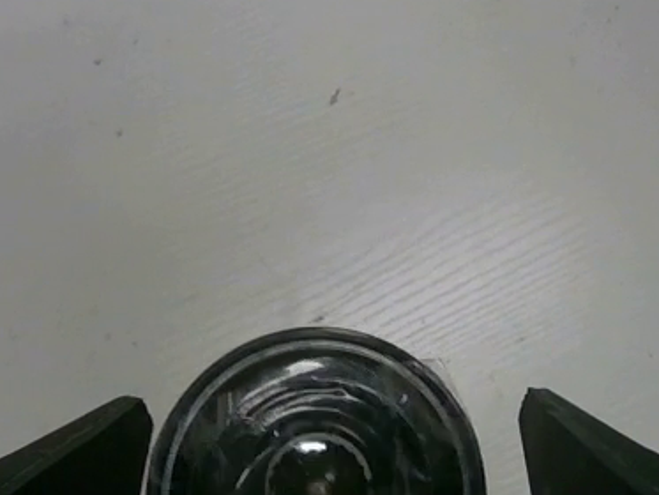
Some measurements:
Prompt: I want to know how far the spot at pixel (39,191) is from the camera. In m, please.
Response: 0.278

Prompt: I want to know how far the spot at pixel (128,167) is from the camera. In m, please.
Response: 0.281

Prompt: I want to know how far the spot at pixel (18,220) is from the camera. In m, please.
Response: 0.275

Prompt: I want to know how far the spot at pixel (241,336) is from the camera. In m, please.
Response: 0.263

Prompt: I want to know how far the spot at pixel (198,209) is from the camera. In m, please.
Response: 0.276

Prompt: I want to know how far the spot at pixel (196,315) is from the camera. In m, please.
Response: 0.265

